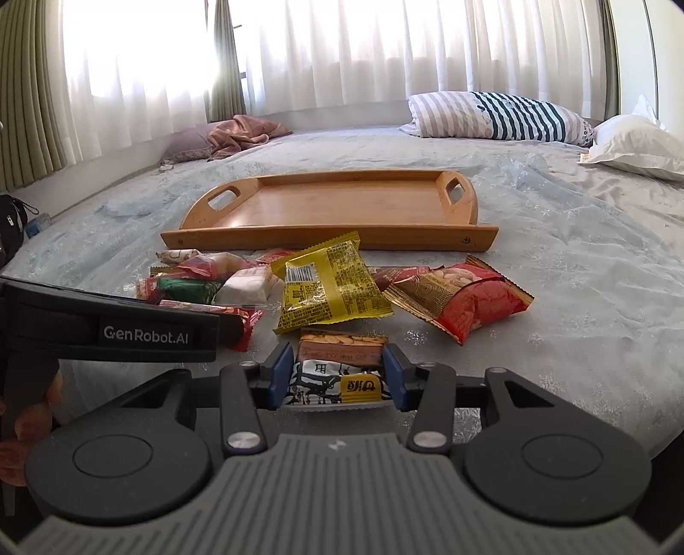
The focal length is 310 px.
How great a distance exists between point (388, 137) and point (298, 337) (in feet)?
3.718

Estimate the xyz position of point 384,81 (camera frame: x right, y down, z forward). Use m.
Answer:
(0.256, -1.048, 1.533)

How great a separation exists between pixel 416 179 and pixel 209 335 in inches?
17.66

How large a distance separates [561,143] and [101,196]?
1.842 meters

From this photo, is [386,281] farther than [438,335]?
Yes

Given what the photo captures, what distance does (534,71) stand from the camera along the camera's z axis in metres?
1.264

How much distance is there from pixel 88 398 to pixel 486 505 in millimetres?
233

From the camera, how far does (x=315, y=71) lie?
1.571 meters

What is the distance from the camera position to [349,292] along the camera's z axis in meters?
0.205

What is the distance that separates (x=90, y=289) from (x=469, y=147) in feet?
3.467

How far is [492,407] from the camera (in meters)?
0.070

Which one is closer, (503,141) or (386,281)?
(386,281)

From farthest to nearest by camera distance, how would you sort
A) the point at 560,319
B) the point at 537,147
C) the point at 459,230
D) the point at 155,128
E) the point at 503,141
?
the point at 155,128
the point at 503,141
the point at 537,147
the point at 459,230
the point at 560,319

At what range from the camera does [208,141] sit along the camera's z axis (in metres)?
1.207

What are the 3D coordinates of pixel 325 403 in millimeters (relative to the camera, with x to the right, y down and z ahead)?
(-5, 55, 125)

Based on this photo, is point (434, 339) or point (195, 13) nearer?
point (434, 339)

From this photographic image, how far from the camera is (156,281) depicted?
0.840 ft

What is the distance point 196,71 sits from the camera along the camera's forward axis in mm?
1362

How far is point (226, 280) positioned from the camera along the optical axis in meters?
0.262

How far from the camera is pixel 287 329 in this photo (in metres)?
0.196

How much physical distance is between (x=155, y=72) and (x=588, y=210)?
1647 mm

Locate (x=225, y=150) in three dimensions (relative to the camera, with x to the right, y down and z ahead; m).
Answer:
(-0.450, -0.480, 1.152)

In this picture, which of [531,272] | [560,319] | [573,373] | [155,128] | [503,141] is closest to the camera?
[573,373]
